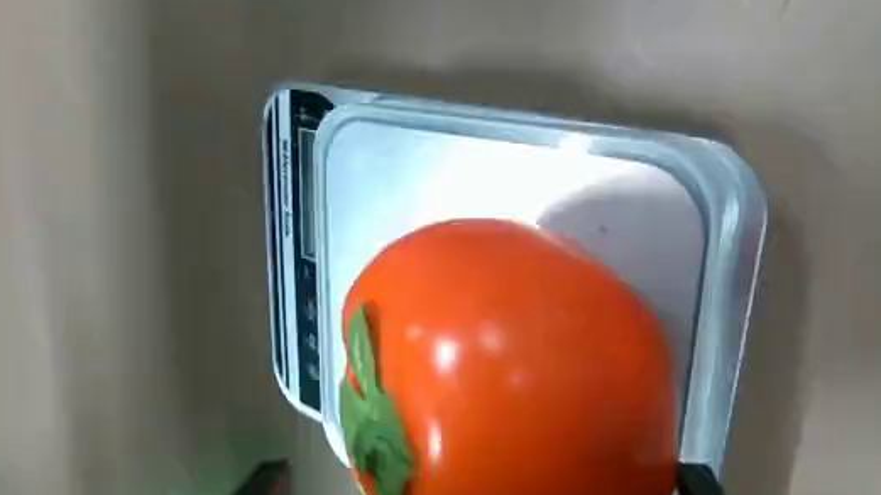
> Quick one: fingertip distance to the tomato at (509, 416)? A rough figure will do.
Approx. 4 centimetres
